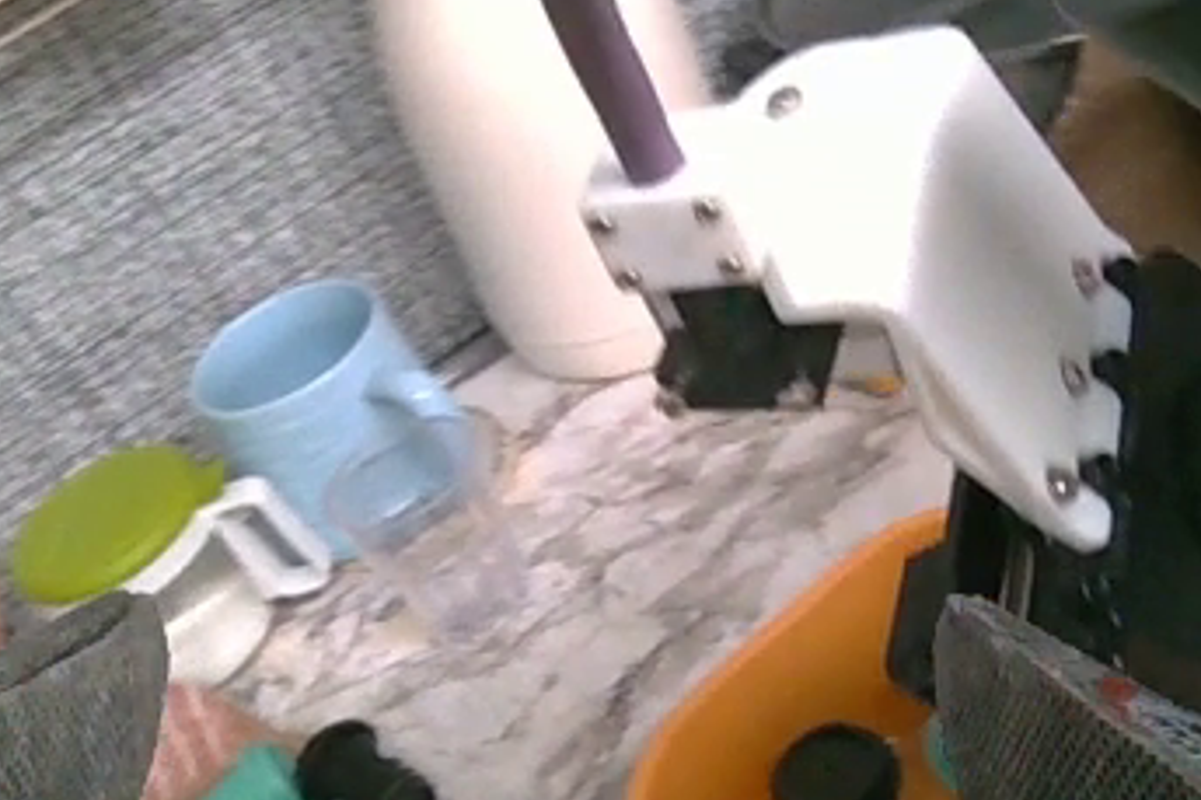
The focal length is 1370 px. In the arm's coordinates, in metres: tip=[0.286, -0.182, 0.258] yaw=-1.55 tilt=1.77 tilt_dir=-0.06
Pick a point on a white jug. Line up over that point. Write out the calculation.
White jug: at (494, 106)
Where the gripper would land: below the picture
Offset right in the picture ≈ -0.059 m
Offset up in the picture ≈ 0.411 m
Picture right, in the arm's axes = (cos(yaw), sin(yaw)) = (cos(-1.55), sin(-1.55)) = (0.021, -1.000)
Picture up, in the arm's axes = (-sin(yaw), cos(yaw)) = (1.000, 0.021)
Move = offset right · picture right + offset up · picture up = -0.059 · (0.021, -1.000) + 0.411 · (1.000, 0.021) = (0.410, 0.068) m
New position = tip + move = (0.286, -0.182) + (0.410, 0.068) = (0.696, -0.114) m
Length of the move = √(0.410² + 0.068²) = 0.416 m
Lined up before the move (within 0.02 m)? 0.416 ≥ 0.02, so no
